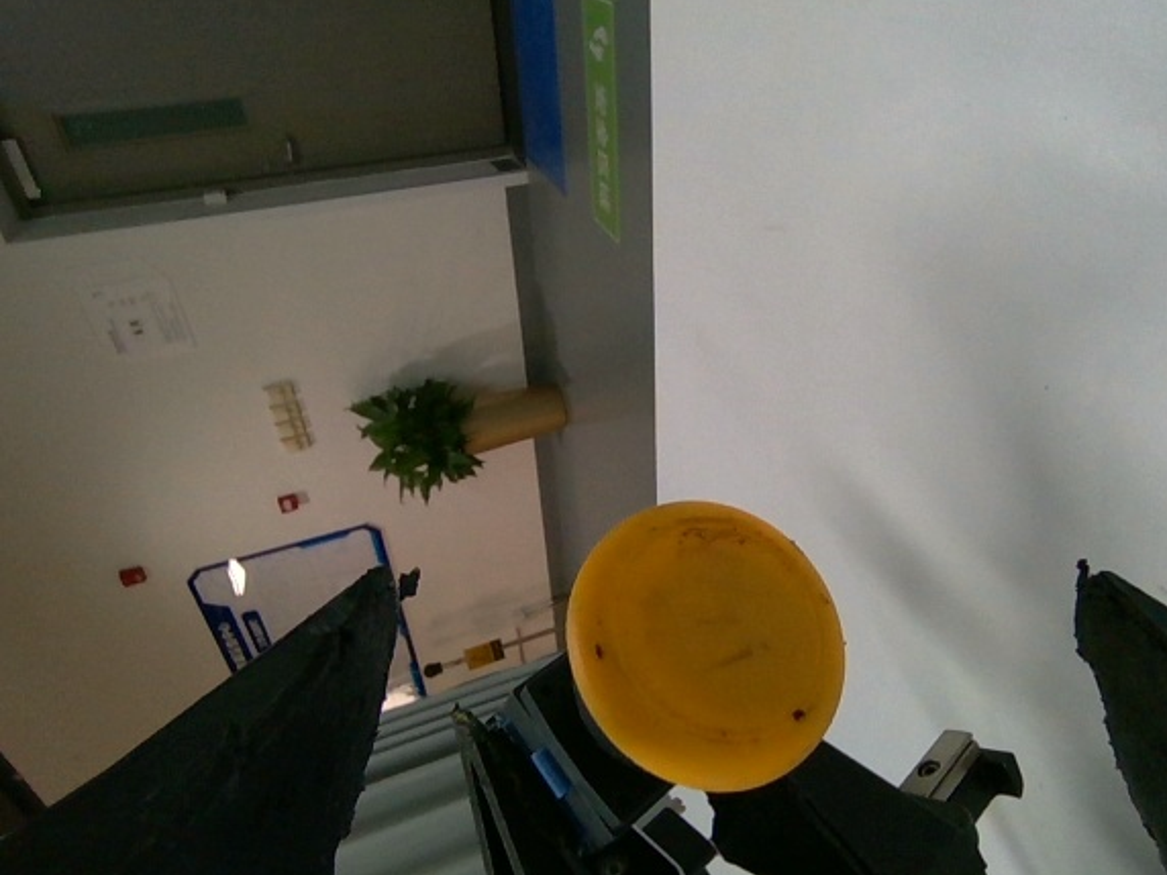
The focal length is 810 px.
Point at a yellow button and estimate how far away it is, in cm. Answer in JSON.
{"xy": [704, 635], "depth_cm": 10.1}
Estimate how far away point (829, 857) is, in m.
0.157
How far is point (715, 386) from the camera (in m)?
0.427
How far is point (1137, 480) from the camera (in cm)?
20.1
